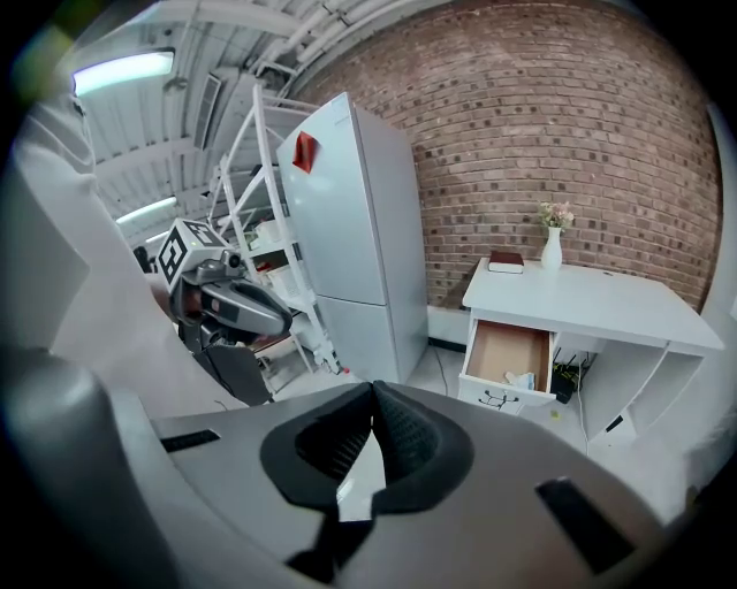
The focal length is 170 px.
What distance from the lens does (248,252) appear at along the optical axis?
1.568 metres

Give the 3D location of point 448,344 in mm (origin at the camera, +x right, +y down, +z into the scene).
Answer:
(675, 419, 1409)

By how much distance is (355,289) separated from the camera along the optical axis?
2.820 ft

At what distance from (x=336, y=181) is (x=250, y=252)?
127.8 cm

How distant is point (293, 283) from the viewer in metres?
1.282

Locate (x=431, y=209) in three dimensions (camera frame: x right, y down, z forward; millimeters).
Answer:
(412, -588, 1080)

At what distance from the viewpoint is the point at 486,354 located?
649 mm

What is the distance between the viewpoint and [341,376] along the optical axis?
132.6 cm

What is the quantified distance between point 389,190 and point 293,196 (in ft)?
1.704

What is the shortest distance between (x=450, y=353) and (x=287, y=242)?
1.486 metres

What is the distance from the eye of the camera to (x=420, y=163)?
97.3cm

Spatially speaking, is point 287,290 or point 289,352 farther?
point 289,352

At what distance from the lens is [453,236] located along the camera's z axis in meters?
1.072

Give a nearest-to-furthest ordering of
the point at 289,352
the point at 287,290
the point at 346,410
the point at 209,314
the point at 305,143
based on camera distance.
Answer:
the point at 346,410
the point at 209,314
the point at 305,143
the point at 287,290
the point at 289,352

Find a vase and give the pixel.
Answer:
[552, 247]

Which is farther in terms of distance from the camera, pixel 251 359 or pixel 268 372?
pixel 268 372

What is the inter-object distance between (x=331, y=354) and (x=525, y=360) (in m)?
1.217

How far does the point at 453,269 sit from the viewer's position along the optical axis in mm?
1171
